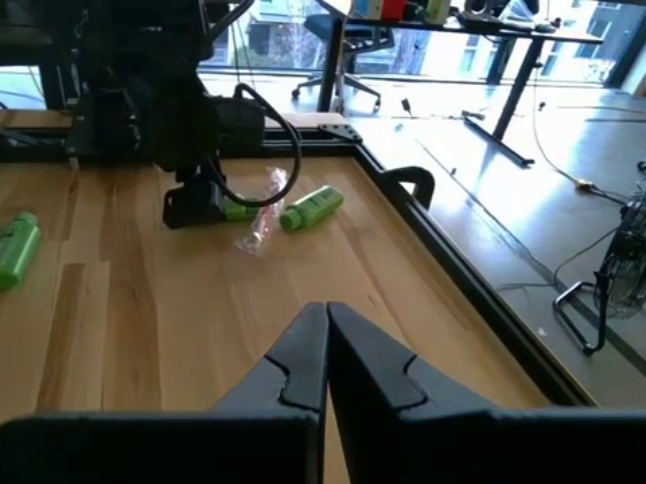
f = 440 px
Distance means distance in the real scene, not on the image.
**How far from the point at 360,153 is the point at 128,137? Tell me briefly.**
About 13.8 inches apart.

**How far from the camera would you say the point at 190,131 is? Answer in a sentence.**
The depth is 12.9 inches.

**Compute the depth of the point at 166,71 in camera coordinates. Tell me briefly.**
About 12.6 inches from the camera.

